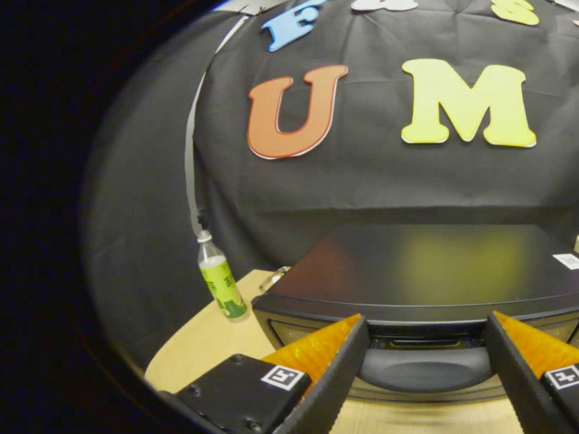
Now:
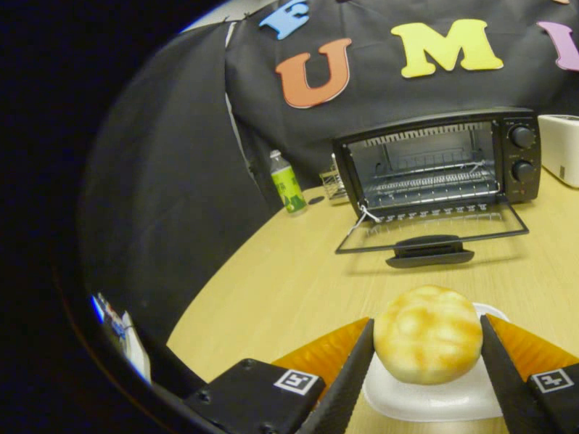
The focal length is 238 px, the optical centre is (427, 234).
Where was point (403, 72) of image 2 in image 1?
[405, 134]
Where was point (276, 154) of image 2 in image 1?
[205, 238]
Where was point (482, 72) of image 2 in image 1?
[507, 150]
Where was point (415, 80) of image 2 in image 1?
[418, 148]
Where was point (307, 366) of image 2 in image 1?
on the gripper
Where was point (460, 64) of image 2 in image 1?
[482, 133]
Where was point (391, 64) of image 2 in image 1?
[390, 117]
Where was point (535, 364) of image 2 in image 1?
on the gripper
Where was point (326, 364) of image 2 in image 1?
on the gripper
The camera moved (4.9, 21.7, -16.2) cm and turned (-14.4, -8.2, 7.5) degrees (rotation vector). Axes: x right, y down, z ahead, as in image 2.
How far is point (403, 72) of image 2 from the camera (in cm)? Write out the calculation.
In image 1: (405, 134)
Lens distortion: too large to triangulate
Depth: about 59.4 cm
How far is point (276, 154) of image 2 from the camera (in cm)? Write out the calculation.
In image 1: (205, 238)
Lens distortion: too large to triangulate
Depth: about 48.3 cm
